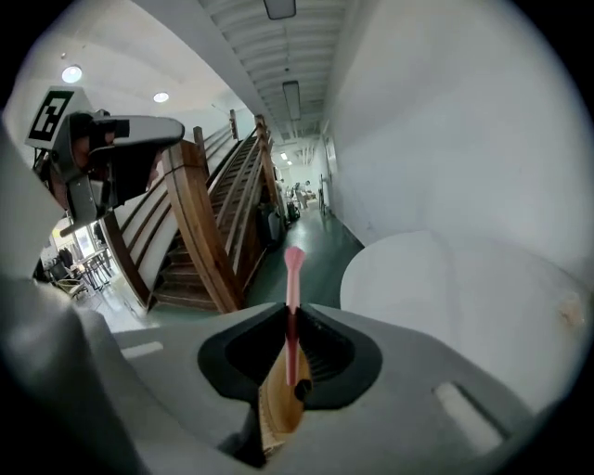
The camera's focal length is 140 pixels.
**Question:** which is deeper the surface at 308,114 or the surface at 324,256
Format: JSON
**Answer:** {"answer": "surface at 308,114"}

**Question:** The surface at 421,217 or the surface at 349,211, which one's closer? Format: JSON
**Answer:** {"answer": "surface at 421,217"}

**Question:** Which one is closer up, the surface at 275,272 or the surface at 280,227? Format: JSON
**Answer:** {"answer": "surface at 275,272"}

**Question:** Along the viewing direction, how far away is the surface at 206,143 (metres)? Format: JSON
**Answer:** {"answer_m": 2.57}

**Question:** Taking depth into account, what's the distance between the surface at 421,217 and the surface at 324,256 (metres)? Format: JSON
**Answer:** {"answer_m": 1.38}

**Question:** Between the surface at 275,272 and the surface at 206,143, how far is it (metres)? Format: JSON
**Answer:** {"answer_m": 3.23}

